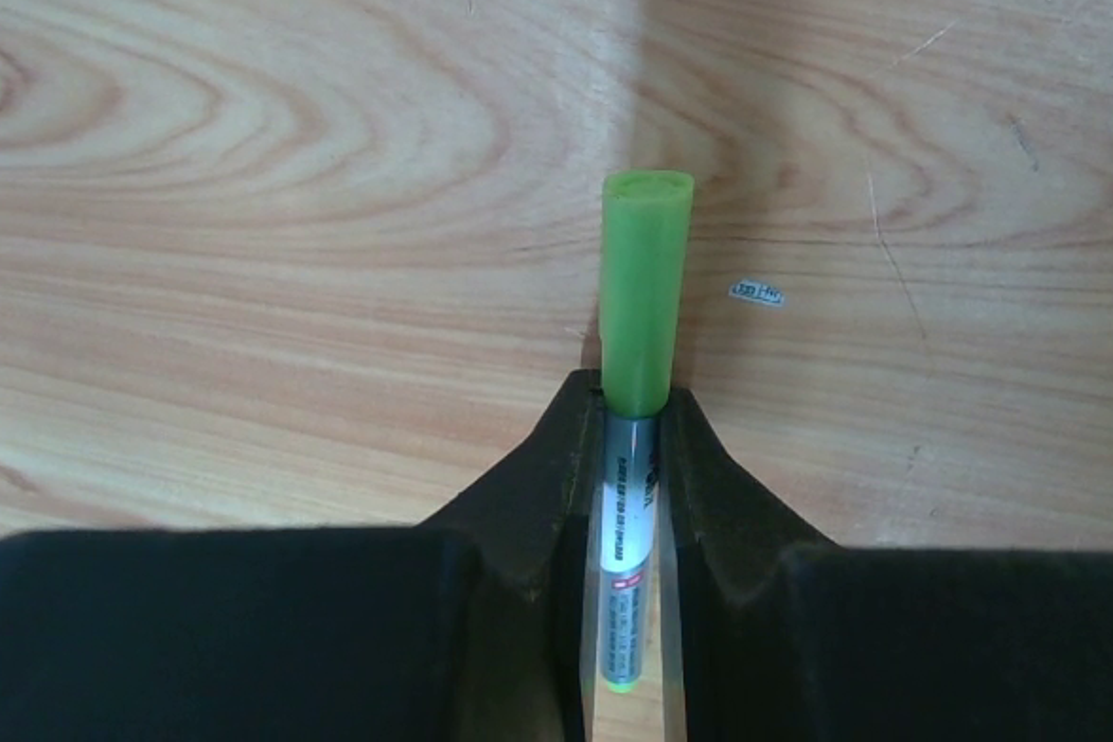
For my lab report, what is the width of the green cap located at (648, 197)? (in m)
0.011 meters
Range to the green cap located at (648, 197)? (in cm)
10.5 centimeters
